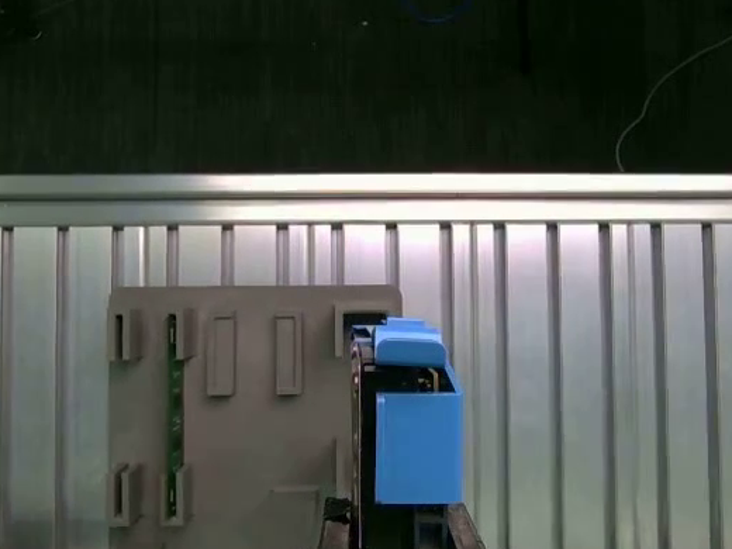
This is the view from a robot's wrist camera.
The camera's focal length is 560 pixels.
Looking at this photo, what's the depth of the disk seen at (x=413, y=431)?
119 mm

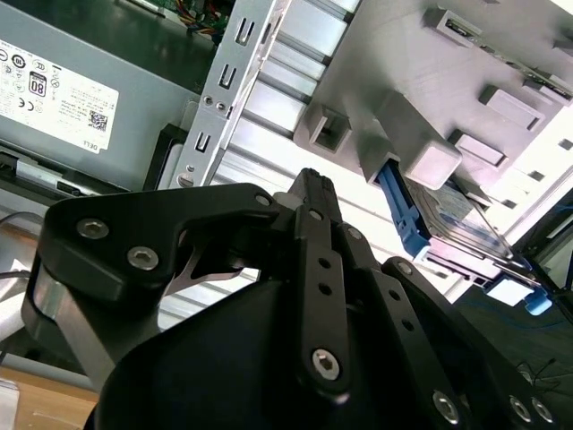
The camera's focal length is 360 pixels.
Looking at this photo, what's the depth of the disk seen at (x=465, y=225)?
277 mm

